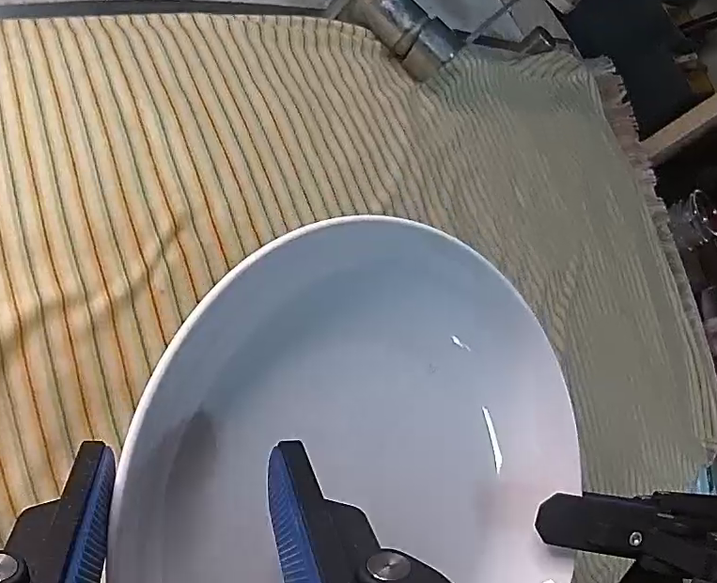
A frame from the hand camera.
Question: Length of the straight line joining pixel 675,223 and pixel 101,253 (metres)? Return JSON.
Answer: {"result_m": 0.61}

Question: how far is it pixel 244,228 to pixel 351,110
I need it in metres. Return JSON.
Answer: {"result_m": 0.12}

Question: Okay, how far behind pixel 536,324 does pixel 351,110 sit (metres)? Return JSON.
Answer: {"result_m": 0.13}

